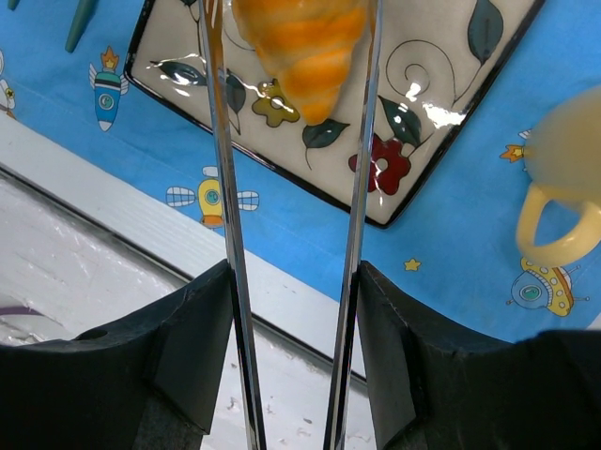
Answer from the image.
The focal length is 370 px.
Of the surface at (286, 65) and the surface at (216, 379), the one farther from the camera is the surface at (286, 65).
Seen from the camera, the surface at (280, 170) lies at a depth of 0.252 m.
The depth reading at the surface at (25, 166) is 0.285 m.
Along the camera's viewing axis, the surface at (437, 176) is 0.256 m out.
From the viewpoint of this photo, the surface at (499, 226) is 0.260 m away.
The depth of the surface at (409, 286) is 0.276 m.
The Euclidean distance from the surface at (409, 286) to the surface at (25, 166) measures 0.311 m.
